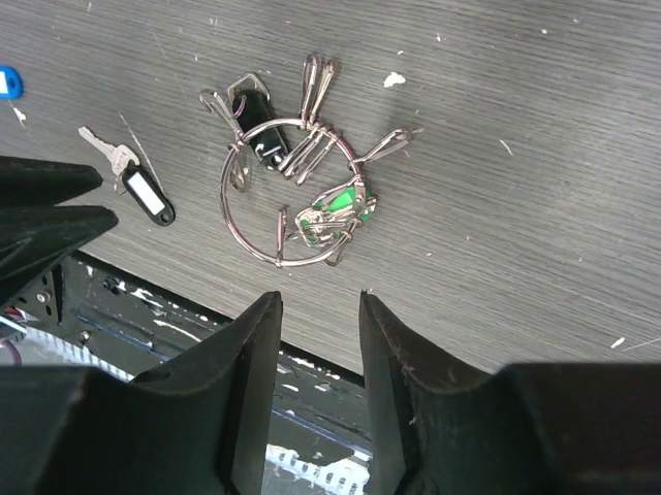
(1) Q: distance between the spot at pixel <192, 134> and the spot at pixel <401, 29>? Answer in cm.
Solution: That's roughly 13.9 cm.
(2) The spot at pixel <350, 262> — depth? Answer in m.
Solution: The spot at pixel <350, 262> sits about 0.253 m away.
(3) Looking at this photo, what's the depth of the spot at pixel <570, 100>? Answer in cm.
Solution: About 18.1 cm from the camera.
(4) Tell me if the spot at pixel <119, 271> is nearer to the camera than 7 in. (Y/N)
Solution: N.
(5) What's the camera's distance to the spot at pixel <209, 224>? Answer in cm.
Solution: It's 27.9 cm away.
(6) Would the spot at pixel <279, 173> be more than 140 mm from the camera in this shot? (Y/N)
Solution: Y.
